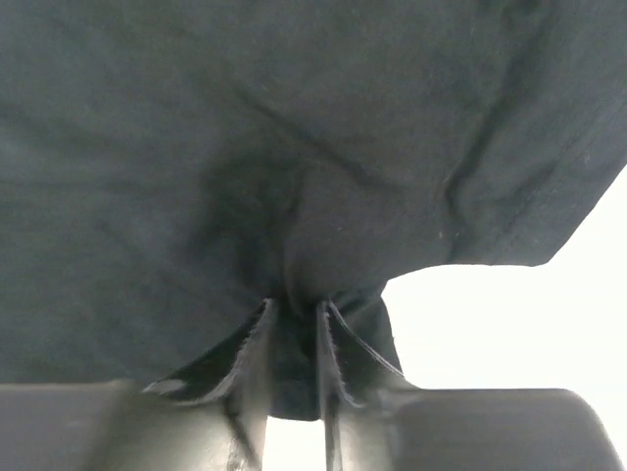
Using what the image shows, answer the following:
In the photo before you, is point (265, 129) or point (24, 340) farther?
point (24, 340)

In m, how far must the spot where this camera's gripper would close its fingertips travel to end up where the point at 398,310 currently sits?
0.04

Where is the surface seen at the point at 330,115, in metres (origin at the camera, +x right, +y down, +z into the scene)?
(0.003, -0.036, 0.110)

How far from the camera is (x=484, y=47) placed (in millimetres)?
106

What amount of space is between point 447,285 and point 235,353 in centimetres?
9.2

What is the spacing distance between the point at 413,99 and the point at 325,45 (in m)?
0.03

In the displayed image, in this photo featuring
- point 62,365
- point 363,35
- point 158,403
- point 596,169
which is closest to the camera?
point 158,403

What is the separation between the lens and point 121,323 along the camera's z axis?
143 millimetres

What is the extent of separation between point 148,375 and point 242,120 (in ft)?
0.35

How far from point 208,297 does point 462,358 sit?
0.353 feet

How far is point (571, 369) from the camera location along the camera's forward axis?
16.3 centimetres

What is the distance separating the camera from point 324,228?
0.12m

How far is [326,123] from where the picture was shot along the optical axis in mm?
112

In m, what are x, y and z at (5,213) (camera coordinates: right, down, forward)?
(-0.103, -0.008, 0.124)

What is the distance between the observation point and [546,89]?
0.11 m

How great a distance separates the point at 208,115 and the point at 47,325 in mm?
101

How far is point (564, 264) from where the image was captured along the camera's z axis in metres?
0.15

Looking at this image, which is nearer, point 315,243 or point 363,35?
point 363,35

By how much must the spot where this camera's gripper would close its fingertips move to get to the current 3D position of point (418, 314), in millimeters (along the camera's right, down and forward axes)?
(48, 6, 6)

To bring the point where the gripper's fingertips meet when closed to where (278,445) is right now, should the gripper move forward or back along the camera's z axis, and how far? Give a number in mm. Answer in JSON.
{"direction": "forward", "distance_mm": 28}

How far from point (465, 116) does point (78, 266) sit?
0.456 feet

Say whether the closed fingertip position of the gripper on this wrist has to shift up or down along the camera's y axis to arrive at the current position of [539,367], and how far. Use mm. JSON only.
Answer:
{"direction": "down", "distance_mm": 31}

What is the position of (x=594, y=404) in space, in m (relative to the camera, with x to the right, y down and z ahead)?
(0.024, 0.014, 0.033)

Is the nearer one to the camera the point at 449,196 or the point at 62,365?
the point at 449,196

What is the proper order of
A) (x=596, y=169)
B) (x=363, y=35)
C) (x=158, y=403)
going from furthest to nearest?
(x=596, y=169) > (x=363, y=35) > (x=158, y=403)

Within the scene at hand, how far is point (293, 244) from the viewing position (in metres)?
0.13

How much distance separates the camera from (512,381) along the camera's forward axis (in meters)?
0.17
